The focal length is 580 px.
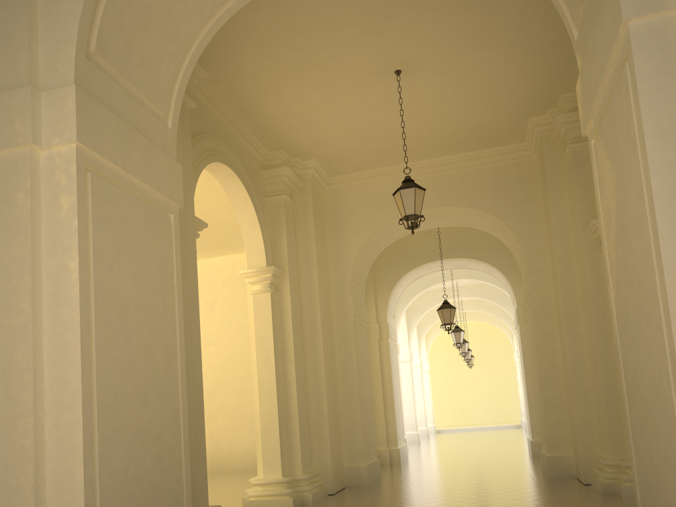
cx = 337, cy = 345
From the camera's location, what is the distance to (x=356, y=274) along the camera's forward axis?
41.9ft

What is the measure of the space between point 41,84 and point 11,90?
0.21 m

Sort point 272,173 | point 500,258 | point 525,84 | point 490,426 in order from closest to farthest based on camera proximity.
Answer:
1. point 525,84
2. point 272,173
3. point 500,258
4. point 490,426

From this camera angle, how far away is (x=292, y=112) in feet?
31.8

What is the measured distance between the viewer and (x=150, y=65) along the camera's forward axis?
5.01 metres

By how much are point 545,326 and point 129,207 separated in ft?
28.8

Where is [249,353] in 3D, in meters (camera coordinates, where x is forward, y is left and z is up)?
(17.67, 2.71, -0.24)

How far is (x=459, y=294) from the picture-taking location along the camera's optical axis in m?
25.2

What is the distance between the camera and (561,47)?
8456mm

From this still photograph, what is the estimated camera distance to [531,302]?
37.3 feet

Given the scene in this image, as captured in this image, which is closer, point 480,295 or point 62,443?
point 62,443

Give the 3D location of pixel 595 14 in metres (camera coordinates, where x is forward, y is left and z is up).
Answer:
(3.76, -1.68, 2.16)

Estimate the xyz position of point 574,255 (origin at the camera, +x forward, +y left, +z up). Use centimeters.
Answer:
(1029, -420, 161)

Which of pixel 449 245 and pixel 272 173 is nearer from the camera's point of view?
pixel 272 173

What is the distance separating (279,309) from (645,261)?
8000mm

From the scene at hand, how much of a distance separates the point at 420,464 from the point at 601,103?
12.5m

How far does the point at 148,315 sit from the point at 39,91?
5.87ft

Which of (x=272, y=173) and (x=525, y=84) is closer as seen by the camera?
(x=525, y=84)

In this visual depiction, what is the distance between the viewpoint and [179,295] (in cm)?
529

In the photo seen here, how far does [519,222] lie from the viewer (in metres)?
11.6

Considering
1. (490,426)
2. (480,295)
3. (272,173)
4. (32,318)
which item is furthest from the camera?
(490,426)

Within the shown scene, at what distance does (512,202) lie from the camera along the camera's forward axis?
1165cm

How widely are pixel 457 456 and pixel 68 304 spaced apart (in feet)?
47.9
